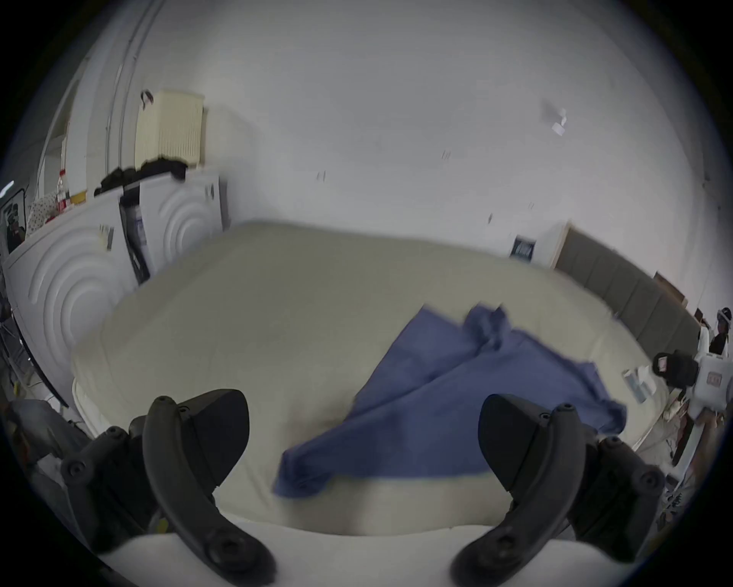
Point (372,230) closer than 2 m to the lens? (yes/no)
yes
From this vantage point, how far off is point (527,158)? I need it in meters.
about 0.852 m
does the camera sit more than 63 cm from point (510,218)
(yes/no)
yes
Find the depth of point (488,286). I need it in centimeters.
about 70.2 cm
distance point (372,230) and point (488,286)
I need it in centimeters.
about 69.6 cm
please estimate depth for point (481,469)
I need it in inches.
about 8.3 in
